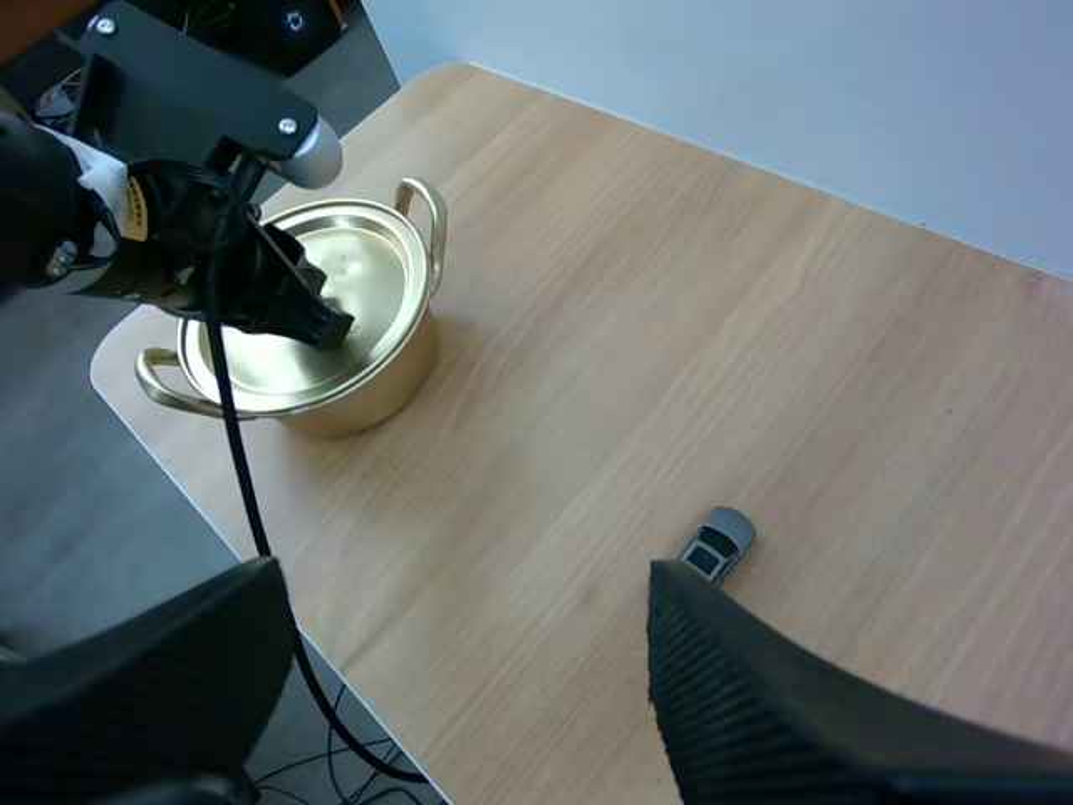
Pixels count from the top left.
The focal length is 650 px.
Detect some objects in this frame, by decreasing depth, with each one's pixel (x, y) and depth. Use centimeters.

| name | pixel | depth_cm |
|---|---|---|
| gold metal pot | [379, 270] | 41.5 |
| silver toy car | [725, 534] | 33.9 |

